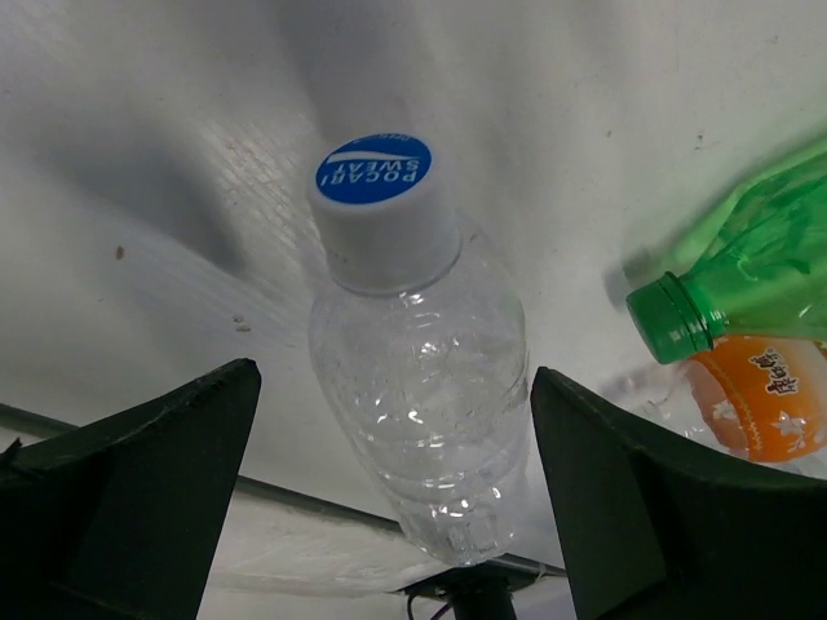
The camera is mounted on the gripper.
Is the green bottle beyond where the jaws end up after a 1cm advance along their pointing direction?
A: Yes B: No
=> A
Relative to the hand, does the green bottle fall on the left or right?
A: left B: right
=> B
